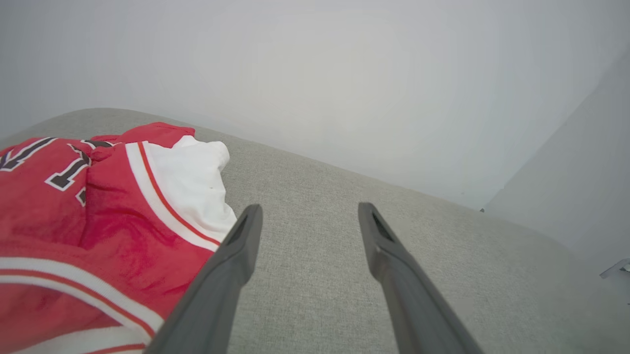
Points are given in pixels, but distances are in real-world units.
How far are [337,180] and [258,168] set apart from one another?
0.425 feet

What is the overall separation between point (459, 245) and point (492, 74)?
38.9 cm

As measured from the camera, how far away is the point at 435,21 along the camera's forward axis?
1.465ft

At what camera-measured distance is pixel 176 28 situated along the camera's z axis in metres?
0.479

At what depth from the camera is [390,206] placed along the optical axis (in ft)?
1.256

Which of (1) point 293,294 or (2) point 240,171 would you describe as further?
(2) point 240,171

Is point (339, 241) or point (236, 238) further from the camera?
point (339, 241)

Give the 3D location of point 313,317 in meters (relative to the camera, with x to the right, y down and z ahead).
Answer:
(0.000, 0.127, 0.207)

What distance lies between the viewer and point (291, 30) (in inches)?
18.56

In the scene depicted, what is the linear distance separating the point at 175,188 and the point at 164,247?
0.052 metres

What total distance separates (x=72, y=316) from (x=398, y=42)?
22.53 inches

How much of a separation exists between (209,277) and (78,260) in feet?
0.521

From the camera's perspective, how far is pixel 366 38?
46.8 centimetres

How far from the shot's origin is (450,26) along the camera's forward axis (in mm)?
452

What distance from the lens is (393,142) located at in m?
0.603

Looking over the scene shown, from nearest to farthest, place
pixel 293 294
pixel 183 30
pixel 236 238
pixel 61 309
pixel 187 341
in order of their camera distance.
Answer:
pixel 187 341
pixel 236 238
pixel 61 309
pixel 293 294
pixel 183 30

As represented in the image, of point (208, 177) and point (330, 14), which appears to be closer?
point (208, 177)

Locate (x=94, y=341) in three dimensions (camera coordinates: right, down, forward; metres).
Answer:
(-0.147, 0.116, 0.154)

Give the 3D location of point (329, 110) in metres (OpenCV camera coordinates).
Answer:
(0.037, -0.139, 0.564)

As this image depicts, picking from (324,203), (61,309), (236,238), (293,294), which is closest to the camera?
(236,238)

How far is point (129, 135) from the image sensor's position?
0.980ft

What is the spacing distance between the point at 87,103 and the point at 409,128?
782 millimetres

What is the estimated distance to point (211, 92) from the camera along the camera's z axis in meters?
0.550
